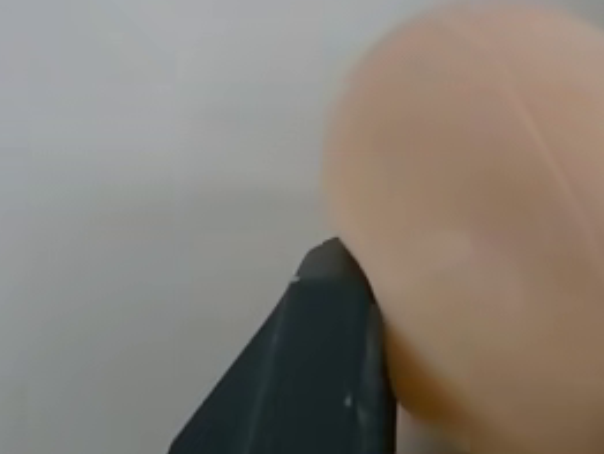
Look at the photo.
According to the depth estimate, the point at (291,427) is 6.7 cm from the camera.
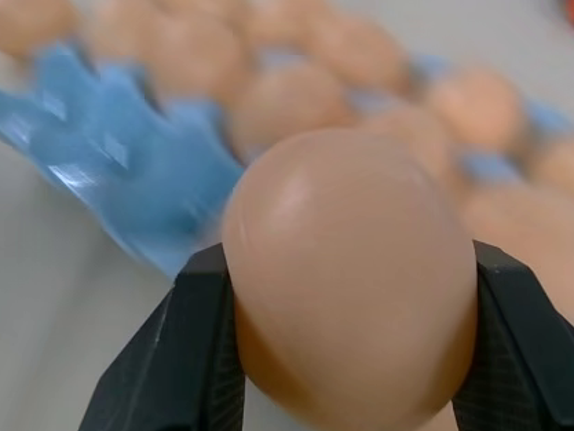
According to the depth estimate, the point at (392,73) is 21.8 cm from the camera.
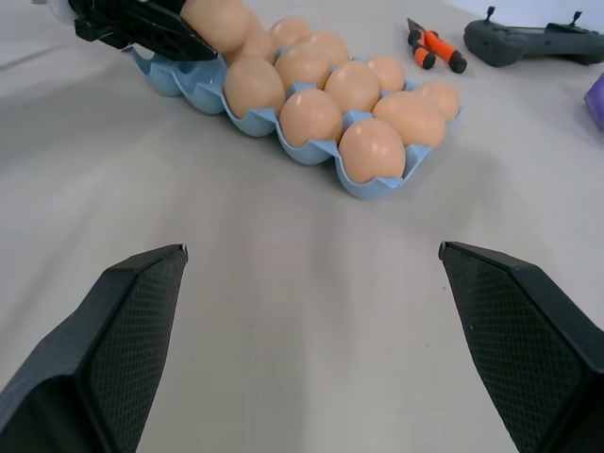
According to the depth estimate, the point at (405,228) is 24.0 cm from the camera.
